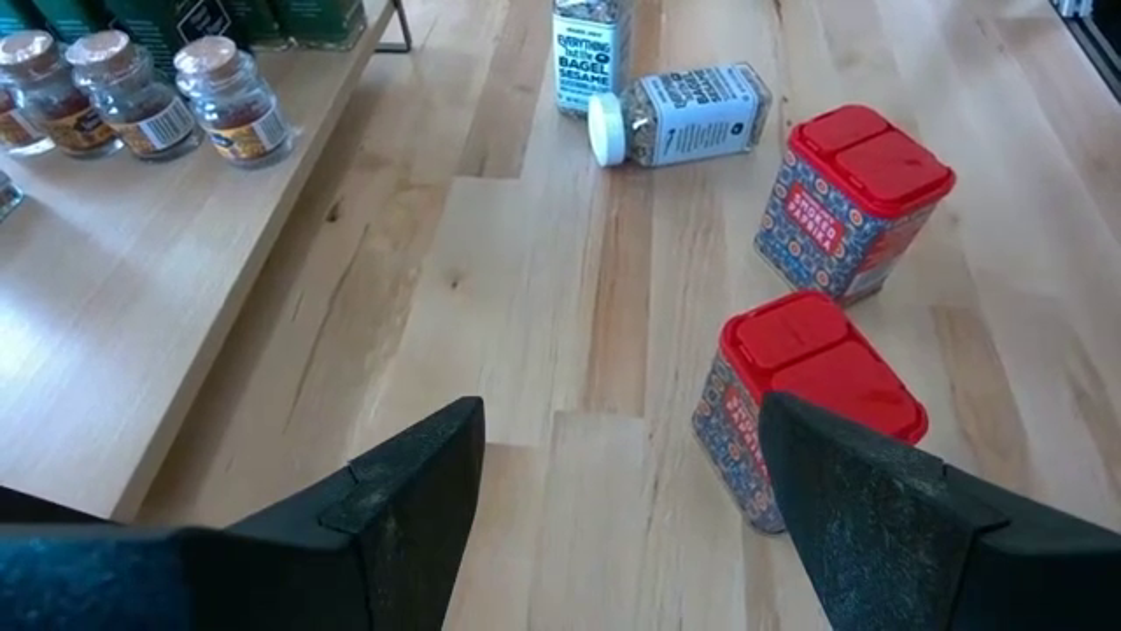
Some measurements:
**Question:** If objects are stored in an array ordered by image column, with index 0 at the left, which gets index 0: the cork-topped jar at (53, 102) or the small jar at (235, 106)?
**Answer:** the cork-topped jar

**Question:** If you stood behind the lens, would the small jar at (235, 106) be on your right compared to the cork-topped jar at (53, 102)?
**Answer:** yes

